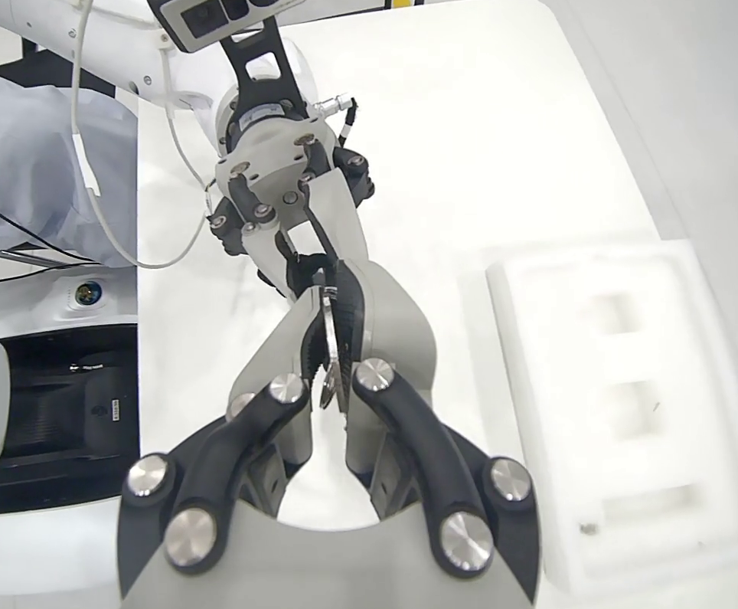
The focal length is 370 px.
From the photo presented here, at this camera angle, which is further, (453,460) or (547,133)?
(547,133)

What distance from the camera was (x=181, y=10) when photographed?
5.28 inches

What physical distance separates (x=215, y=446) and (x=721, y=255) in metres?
1.537

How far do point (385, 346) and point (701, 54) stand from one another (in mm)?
2014

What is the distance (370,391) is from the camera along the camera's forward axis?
8.1cm

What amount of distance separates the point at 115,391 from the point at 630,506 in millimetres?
825

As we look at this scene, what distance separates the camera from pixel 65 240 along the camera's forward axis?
0.531 metres

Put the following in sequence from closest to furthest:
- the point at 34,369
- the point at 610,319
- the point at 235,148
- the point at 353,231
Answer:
the point at 353,231, the point at 235,148, the point at 610,319, the point at 34,369

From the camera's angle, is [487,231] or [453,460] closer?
[453,460]

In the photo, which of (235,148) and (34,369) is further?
(34,369)

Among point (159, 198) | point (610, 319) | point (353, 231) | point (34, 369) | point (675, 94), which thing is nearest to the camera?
point (353, 231)

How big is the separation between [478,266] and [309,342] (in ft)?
1.140

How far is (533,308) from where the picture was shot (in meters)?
0.372

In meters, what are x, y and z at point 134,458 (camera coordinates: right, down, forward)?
(-0.456, 0.300, 0.676)

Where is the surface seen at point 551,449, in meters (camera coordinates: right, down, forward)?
(0.169, 0.134, 0.347)

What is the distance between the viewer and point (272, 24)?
0.616ft

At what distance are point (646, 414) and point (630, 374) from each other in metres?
0.040

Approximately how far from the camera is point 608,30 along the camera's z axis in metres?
1.324

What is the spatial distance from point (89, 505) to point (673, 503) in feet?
2.650

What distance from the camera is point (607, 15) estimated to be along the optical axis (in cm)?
134.3

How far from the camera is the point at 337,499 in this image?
0.356 meters

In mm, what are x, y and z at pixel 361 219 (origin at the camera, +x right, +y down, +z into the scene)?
(-10, -100, 427)

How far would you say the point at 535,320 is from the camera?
371 millimetres
